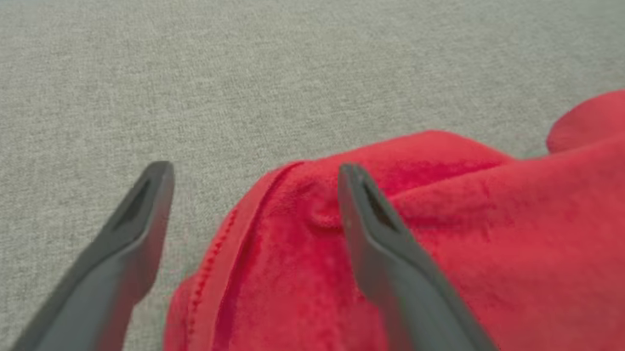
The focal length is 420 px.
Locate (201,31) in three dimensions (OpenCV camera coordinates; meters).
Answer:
(-0.061, -0.080, 0.219)

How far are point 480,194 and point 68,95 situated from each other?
0.556 feet

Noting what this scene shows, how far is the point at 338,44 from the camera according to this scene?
22.6 cm

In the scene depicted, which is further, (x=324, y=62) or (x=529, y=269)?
(x=324, y=62)

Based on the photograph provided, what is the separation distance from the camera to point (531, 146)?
192mm

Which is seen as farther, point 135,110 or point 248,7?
point 248,7

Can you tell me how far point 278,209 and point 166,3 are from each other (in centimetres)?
18.2

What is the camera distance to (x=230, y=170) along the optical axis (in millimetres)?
160

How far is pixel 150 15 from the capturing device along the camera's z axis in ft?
0.745

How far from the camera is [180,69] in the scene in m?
0.195

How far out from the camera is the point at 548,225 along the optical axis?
0.118m

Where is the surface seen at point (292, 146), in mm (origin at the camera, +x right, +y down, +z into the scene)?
(-8, -12, 172)

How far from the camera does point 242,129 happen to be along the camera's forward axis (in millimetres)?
174

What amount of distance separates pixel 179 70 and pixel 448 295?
0.542 ft

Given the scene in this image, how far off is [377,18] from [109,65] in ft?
0.510

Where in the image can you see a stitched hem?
[208, 261]

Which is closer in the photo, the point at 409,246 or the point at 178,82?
the point at 409,246

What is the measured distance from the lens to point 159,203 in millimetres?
86
